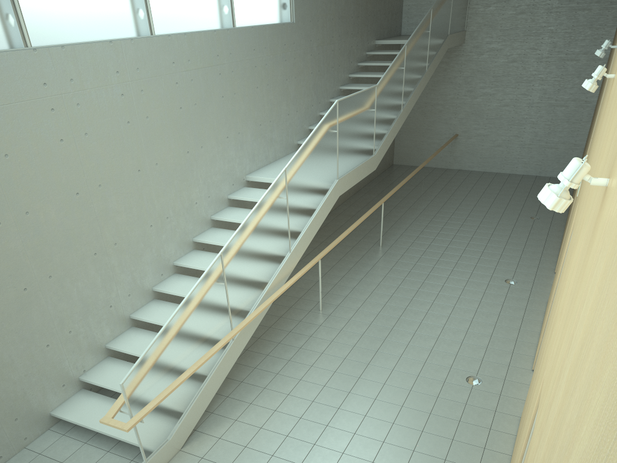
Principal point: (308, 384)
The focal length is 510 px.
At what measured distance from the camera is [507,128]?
41.6 ft

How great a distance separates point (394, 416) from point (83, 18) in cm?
504

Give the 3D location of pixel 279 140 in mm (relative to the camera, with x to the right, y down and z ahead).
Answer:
(-493, -4111, 8628)

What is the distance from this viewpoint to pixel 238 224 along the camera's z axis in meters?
8.12

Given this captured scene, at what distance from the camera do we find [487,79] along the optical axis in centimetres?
1230

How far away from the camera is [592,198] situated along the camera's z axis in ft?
8.48

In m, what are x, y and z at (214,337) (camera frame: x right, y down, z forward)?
(-1.00, -0.51, 5.48)

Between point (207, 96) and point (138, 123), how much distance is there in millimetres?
1385

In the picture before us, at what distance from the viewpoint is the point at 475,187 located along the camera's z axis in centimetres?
1237

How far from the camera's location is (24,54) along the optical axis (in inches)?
177

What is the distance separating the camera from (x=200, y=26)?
21.0 feet

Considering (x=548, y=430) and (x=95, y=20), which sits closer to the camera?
(x=548, y=430)

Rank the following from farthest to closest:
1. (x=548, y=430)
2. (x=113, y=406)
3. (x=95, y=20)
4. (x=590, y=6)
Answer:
(x=590, y=6), (x=95, y=20), (x=113, y=406), (x=548, y=430)

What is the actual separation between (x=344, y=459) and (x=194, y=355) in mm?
1854

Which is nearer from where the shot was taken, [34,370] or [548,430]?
[548,430]

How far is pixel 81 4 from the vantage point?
4.90 metres

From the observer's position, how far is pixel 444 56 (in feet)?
40.7

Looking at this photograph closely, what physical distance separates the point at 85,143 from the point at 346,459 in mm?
4194

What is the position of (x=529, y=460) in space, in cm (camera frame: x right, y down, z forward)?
(94, 32, 217)

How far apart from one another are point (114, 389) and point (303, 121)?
6282 millimetres

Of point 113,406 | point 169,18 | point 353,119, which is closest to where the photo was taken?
point 113,406

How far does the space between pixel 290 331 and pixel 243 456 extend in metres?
2.50

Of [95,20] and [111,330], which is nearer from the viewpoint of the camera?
[95,20]
